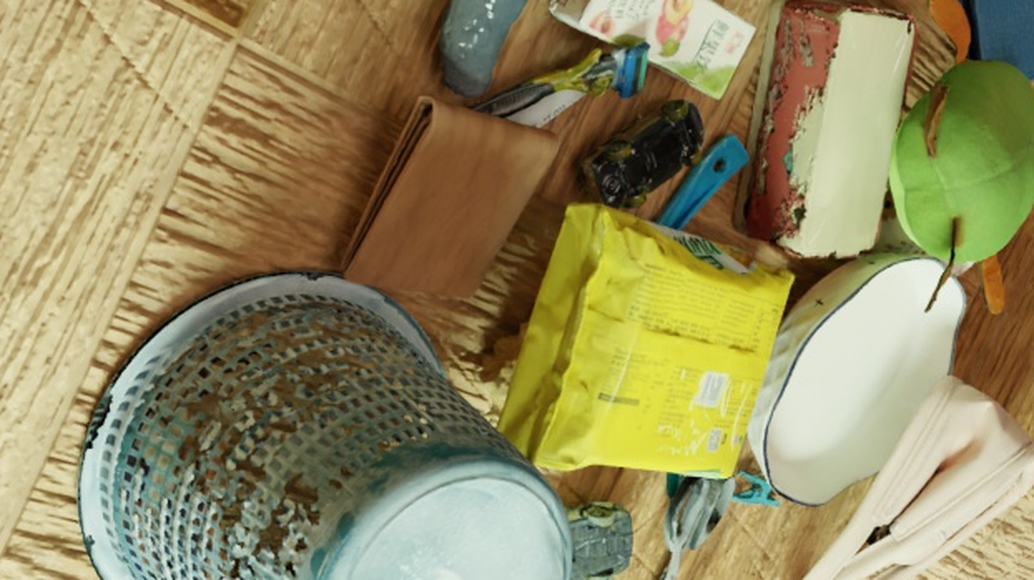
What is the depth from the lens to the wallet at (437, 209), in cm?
86.0
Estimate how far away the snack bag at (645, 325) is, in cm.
94.5
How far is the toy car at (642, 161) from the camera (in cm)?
95.2
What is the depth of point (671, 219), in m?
0.954
